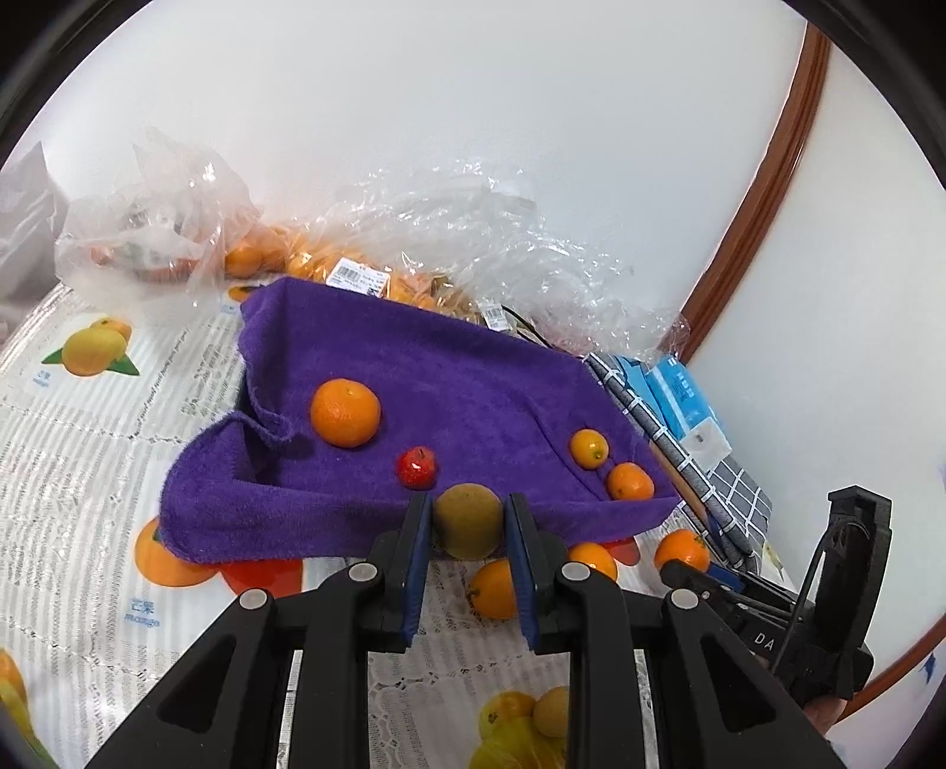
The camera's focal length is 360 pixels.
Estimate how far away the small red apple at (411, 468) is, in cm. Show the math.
Actual size ≈ 2.2 cm
Opposite edges: (395, 468), (436, 468)
Size in the image = 436 − 395 = 41 px
Depth = focal length × actual size ÷ size in the image = 360 × 2.2 ÷ 41 = 19.3 cm
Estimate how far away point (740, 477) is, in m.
0.43
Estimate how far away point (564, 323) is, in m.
0.49
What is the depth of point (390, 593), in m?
0.07
